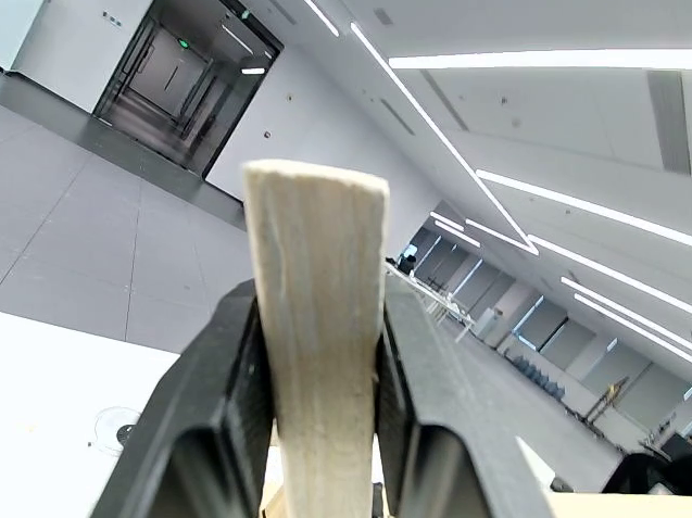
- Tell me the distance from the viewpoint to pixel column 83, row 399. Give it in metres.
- Looks like 0.347 metres.
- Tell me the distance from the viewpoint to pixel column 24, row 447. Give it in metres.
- Looks like 0.274 metres.
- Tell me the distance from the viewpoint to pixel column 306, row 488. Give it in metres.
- Looks like 0.080 metres.
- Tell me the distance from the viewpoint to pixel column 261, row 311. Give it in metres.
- Looks like 0.066 metres.
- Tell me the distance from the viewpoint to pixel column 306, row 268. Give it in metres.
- Looks like 0.062 metres.
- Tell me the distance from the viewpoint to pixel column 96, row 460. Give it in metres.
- Looks like 0.300 metres.
